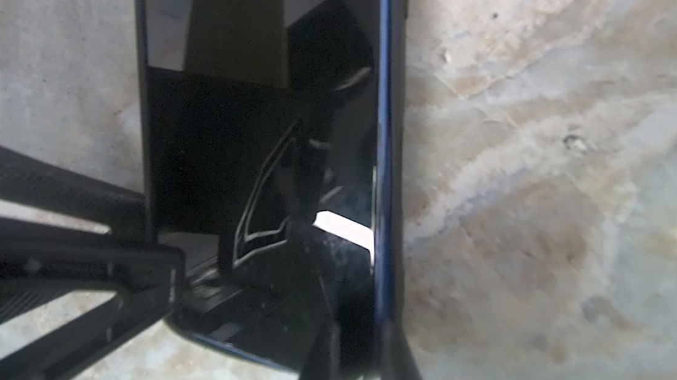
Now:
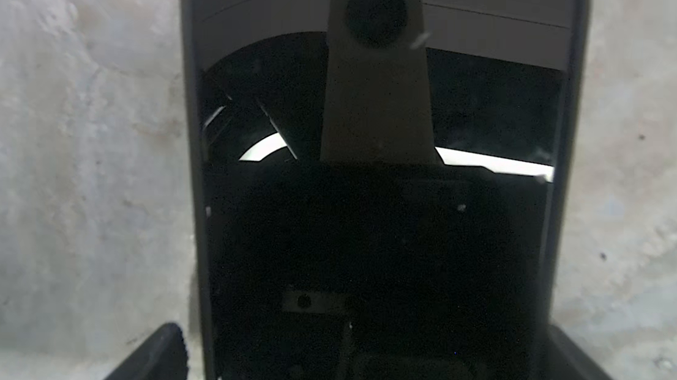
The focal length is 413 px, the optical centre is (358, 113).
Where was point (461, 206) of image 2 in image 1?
moved
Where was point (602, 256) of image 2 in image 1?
[494, 16]
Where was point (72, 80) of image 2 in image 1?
out of view
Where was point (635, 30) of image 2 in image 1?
out of view
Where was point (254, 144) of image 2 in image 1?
moved
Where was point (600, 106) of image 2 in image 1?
out of view
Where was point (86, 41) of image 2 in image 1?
out of view
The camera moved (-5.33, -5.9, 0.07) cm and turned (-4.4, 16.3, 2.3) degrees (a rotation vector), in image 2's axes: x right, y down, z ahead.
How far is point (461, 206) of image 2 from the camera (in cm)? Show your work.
Match in image 1: it moved, so can't triangulate
Depth by eye: about 8.4 cm
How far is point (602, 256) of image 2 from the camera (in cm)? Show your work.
Match in image 1: (494, 16)
Lens distortion: small, but non-square pixels can throw off triangulation
Depth by eye: about 9.4 cm
